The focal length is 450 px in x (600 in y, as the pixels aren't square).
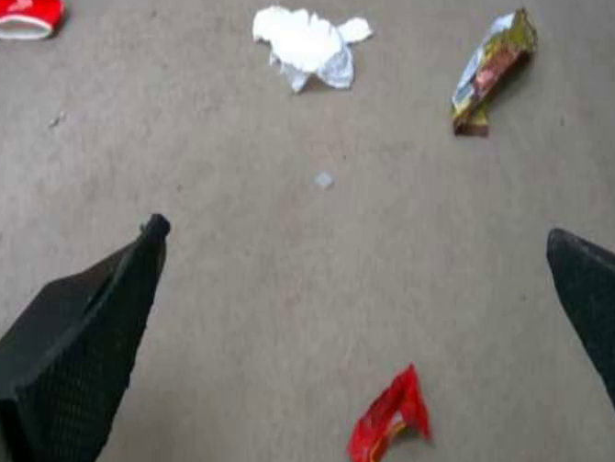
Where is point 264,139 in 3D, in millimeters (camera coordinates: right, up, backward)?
(-51, 82, -551)

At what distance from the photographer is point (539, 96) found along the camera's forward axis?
0.542 m

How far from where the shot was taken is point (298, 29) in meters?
0.649

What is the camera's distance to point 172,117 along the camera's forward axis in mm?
599

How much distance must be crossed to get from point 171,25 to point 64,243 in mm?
362

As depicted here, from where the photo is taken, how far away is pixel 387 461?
32.2 centimetres

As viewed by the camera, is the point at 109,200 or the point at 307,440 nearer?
the point at 307,440

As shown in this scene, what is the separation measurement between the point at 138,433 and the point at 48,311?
29.8 cm

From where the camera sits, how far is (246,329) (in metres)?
0.402

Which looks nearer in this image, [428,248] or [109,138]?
[428,248]

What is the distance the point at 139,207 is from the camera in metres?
0.510

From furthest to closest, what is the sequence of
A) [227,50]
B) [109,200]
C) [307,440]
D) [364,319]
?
[227,50]
[109,200]
[364,319]
[307,440]

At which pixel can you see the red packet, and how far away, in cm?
(389, 420), 32.7 cm

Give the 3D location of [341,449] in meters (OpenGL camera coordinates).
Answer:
(0.026, -0.122, -0.331)

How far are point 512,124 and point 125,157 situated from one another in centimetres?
46.3

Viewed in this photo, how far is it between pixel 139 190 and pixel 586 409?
46.6cm

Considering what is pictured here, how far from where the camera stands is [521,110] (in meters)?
0.532

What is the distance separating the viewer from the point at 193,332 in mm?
408
